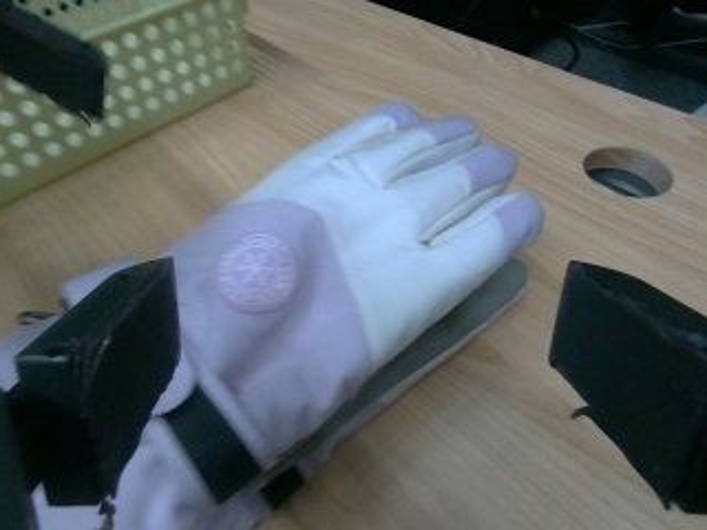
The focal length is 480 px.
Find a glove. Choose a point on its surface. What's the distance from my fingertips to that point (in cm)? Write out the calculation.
Where the fingertips would meet: pixel (355, 292), depth ≈ 11.2 cm
Glove: pixel (354, 248), depth ≈ 17.7 cm
Ahead = object depth - fingertip depth = 17.7 - 11.2 = 6.5 cm
Right of the fingertips ≈ 0.5 cm
Down from the fingertips ≈ -1.2 cm
Straight-line distance = √(ahead² + right² + down²) = √(6.5² + 0.5² + (-1.2)²) = 6.6 cm
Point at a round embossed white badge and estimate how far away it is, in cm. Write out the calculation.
Location: (257, 279)
Edges: (217, 272), (294, 272)
Apparent size = 294 - 217 = 77 px
Real size ≈ 2.7 cm
Distance from the camera = focal length · real size / apparent size = 480 · 2.7 / 77 = 16.8 cm
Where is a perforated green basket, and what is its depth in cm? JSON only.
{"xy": [171, 40], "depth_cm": 32.6}
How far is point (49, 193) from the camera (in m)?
0.321
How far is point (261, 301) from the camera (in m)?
0.162
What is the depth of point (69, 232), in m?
0.295
